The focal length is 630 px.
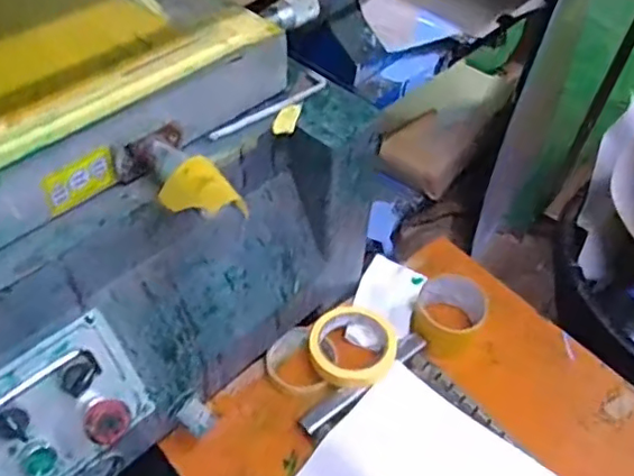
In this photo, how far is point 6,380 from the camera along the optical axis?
1.690 feet

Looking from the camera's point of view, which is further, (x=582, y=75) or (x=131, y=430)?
(x=582, y=75)

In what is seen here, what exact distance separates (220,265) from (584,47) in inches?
50.48

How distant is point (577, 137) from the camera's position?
1.582 m

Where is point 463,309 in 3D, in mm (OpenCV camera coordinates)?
(180, 87, 775)

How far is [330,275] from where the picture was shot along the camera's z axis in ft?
2.461

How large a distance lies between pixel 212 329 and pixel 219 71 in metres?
0.251

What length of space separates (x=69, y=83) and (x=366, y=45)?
2.488ft

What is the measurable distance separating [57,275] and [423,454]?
41.1 cm

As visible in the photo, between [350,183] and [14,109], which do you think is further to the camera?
[350,183]

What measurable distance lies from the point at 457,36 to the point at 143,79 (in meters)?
0.862

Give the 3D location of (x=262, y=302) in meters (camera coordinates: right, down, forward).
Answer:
(-0.058, 0.068, 0.672)

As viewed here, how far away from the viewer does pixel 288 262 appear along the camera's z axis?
0.693 metres

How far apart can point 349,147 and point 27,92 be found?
0.287 m

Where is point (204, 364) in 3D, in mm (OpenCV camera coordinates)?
(-113, 127, 639)

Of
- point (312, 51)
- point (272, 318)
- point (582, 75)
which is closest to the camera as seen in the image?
point (272, 318)

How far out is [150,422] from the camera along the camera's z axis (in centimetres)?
61.5

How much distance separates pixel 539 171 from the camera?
1702mm

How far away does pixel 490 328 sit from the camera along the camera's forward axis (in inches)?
32.15

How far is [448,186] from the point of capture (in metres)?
1.689

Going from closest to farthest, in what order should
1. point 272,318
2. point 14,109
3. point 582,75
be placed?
1. point 14,109
2. point 272,318
3. point 582,75

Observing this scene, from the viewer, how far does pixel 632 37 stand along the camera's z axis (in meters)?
1.378

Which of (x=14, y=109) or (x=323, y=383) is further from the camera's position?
(x=323, y=383)
